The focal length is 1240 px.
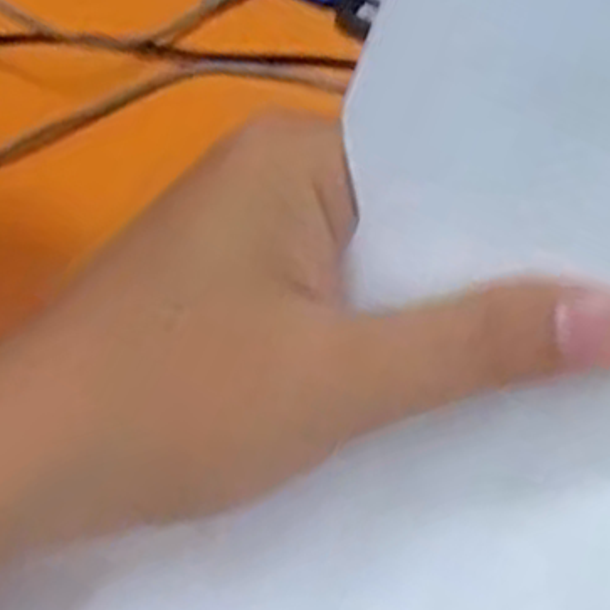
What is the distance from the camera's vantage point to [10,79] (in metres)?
0.455

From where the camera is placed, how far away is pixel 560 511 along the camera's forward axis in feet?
0.753

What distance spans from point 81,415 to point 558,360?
0.081 meters

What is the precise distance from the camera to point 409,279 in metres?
0.219

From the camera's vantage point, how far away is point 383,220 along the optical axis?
0.213 m

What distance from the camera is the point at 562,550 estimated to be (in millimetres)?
228

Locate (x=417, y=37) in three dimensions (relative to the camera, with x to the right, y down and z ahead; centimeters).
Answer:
(1.8, -4.2, 19.3)

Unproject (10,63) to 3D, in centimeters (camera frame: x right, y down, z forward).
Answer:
(-10.8, -8.9, 46.1)

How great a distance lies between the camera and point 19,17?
0.436 meters

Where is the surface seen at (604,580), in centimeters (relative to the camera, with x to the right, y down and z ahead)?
(5.5, 5.0, 22.4)

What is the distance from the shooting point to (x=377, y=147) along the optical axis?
20.5 centimetres

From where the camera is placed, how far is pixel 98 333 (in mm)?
209

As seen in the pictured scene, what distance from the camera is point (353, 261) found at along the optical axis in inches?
8.58
